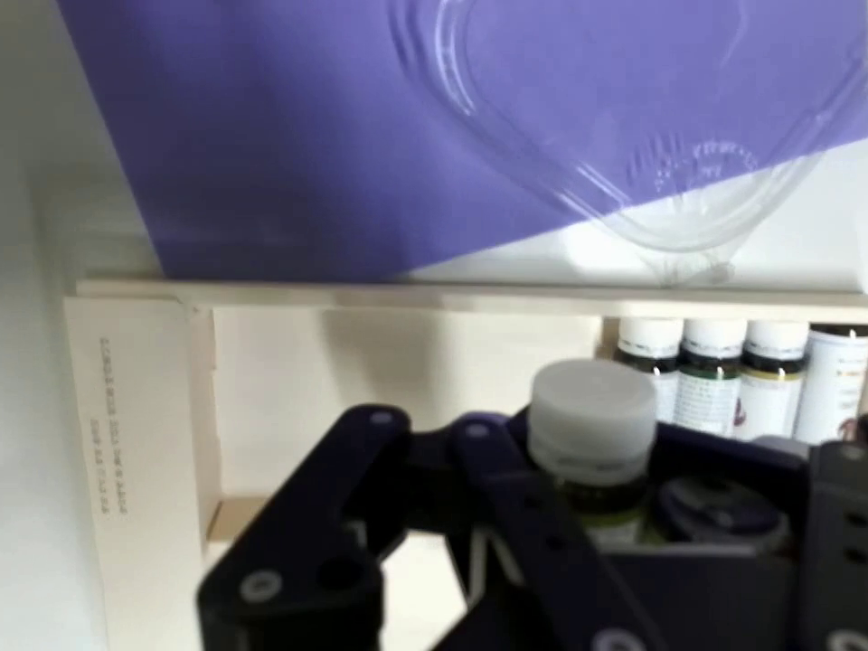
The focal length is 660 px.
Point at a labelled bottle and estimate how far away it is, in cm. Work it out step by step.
Location: (775, 337)
Endpoints: (741, 377), (801, 384)
Span in the image = sqrt((801 - 741)^2 + (384 - 377)^2) = 60 px
Physical span ≈ 2.3 cm
Depth = focal length * physical span / span in the image = 660 * 2.3 / 60 = 25.3 cm
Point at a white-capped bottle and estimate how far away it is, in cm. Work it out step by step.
Location: (715, 335)
Endpoints: (679, 372), (739, 378)
Span in the image = sqrt((739 - 679)^2 + (378 - 372)^2) = 60 px
Physical span ≈ 2.2 cm
Depth = focal length * physical span / span in the image = 660 * 2.2 / 60 = 24.2 cm
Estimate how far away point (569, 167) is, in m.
0.236
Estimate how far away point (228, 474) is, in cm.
25.1
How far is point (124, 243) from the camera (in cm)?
22.7
